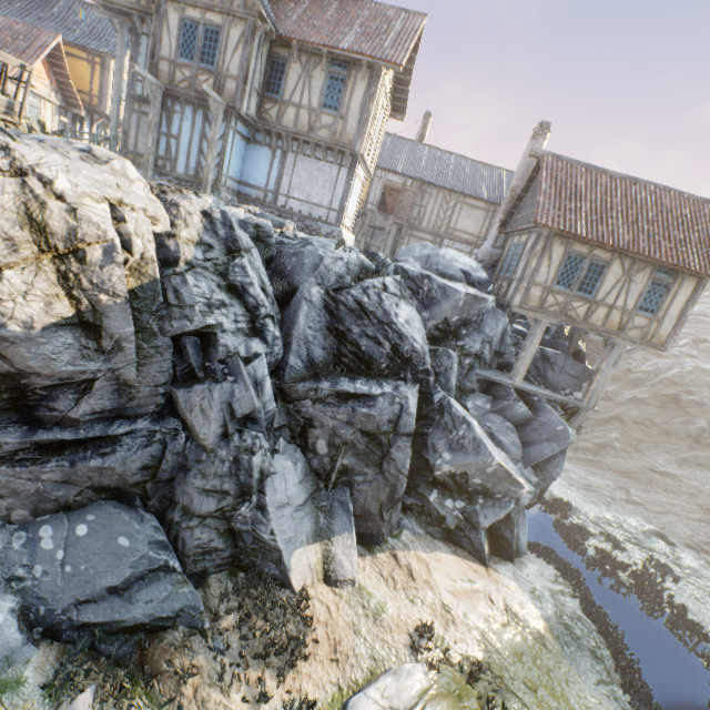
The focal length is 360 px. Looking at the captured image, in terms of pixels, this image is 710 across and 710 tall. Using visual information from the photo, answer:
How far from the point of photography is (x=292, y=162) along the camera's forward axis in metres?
15.4

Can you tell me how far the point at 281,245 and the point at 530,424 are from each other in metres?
12.3

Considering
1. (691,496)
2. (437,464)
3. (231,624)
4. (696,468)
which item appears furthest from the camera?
(696,468)

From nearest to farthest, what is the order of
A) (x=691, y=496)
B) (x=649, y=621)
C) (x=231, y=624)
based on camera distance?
(x=231, y=624), (x=649, y=621), (x=691, y=496)

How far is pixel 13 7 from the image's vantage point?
2098 cm

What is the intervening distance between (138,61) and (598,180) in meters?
20.3

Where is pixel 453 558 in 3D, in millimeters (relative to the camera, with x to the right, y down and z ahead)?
(3260, 6760, 11789)

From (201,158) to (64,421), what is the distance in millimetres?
12304

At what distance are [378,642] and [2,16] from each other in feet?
105

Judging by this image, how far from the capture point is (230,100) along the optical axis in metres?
13.6

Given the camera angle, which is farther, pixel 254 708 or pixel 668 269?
pixel 668 269

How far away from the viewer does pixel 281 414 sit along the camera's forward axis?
29.6ft

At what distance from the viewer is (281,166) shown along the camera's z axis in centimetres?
1548

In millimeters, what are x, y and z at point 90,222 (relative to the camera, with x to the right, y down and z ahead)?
(-4207, -2108, 5645)

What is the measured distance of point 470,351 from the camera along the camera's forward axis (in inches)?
555

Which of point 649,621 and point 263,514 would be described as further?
point 649,621

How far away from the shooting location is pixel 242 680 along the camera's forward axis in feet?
21.0

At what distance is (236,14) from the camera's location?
1284 centimetres

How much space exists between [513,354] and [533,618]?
386 inches

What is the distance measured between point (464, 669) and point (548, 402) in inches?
418

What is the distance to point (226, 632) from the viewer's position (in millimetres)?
6902

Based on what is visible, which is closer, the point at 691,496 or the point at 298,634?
the point at 298,634

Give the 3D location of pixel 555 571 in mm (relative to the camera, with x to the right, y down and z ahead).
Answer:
(8091, 8763, 14344)
